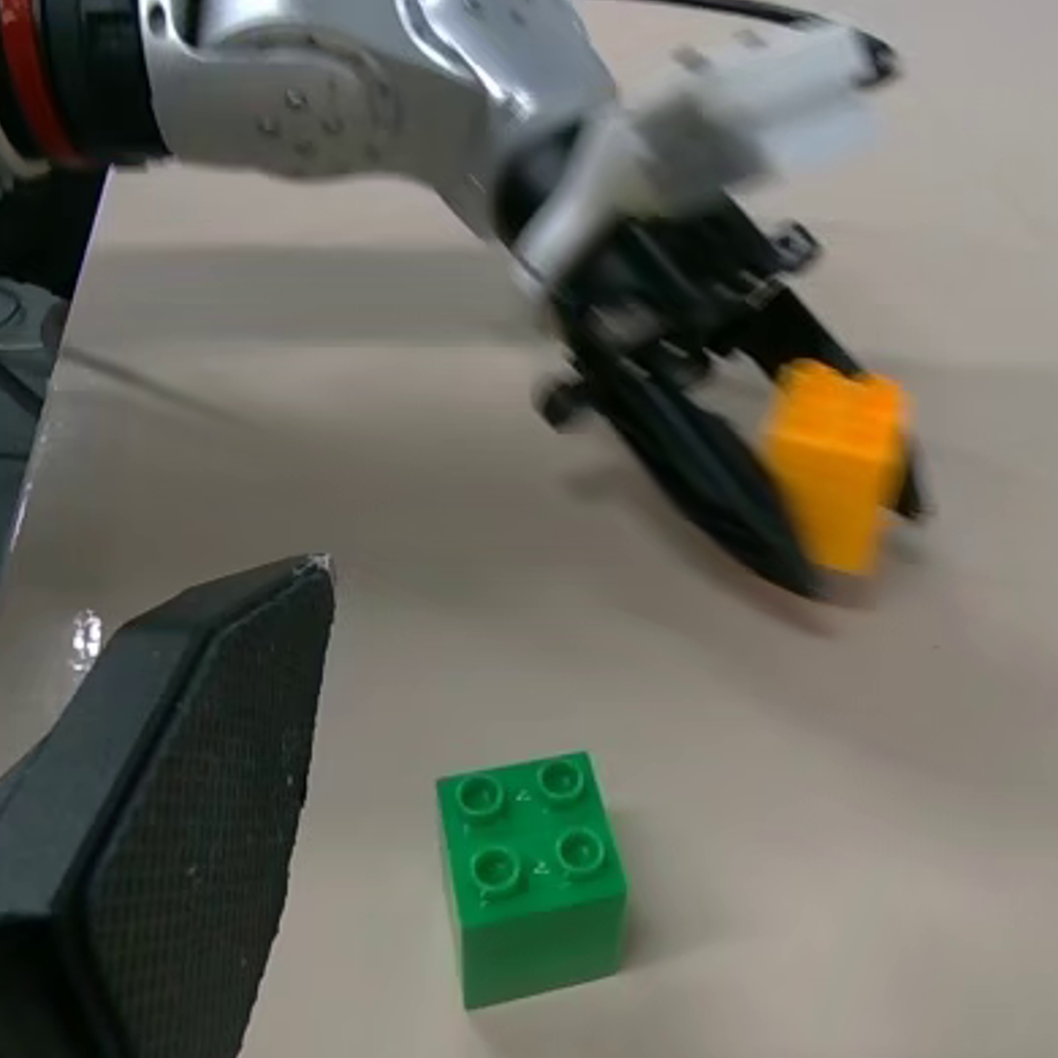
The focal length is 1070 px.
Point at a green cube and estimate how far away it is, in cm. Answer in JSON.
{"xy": [527, 845], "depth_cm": 19.7}
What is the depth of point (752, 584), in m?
0.292
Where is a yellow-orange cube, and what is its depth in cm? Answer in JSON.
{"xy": [836, 429], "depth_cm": 26.8}
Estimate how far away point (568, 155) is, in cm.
26.6
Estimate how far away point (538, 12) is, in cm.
28.5
